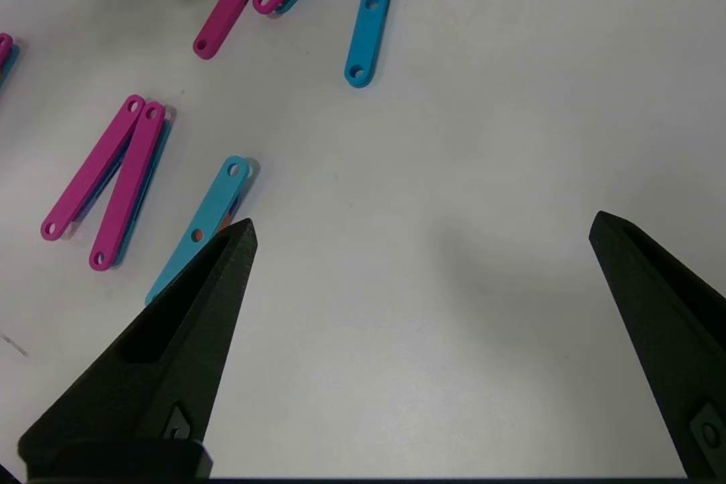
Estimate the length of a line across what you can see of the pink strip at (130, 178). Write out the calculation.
Actual size: about 12.8 cm
Edge pixels: (98, 270), (157, 102)
Apparent size = sqrt((157 - 98)^2 + (270 - 102)^2) = 178 px
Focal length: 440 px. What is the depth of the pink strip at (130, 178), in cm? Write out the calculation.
Distance = focal length * actual size / apparent size = 440 * 12.8 / 178 = 31.6 cm
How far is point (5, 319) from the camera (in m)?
0.338
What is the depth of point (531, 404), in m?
0.225
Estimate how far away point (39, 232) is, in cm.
34.6
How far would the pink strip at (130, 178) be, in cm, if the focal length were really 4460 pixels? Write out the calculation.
Distance = focal length * actual size / apparent size = 4460 * 12.8 / 178 = 320.7 cm
